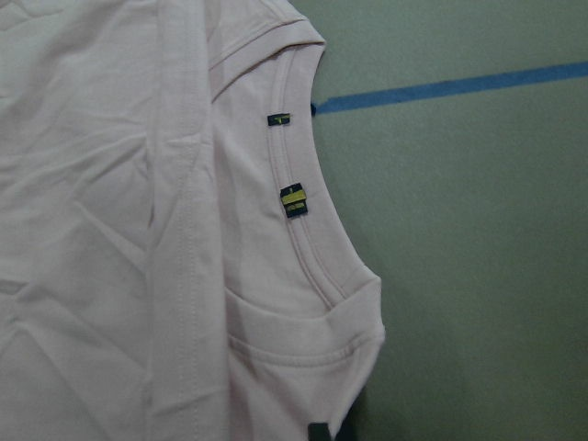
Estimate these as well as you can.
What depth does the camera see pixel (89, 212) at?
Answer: 22.2 centimetres
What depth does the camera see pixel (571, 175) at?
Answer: 21.3 centimetres
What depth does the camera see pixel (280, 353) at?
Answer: 18.5 centimetres
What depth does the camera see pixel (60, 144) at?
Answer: 24.2 centimetres
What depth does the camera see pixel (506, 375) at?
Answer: 17.8 centimetres
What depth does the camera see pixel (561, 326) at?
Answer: 18.4 centimetres
